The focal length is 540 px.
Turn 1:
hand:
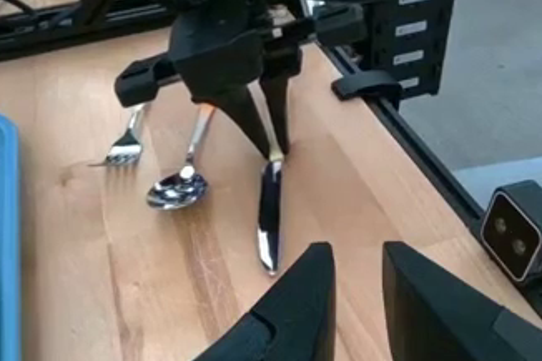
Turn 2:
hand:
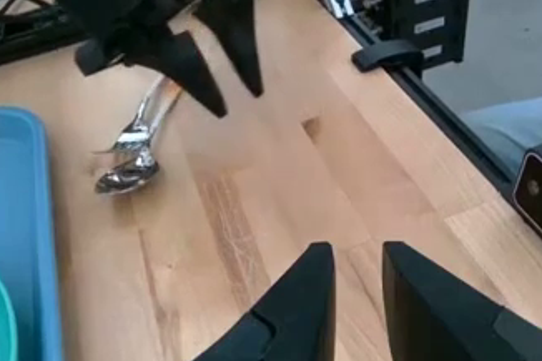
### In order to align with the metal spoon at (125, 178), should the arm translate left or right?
left

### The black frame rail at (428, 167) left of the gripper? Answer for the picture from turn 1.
no

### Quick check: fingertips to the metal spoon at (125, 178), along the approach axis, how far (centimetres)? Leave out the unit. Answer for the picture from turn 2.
26.7

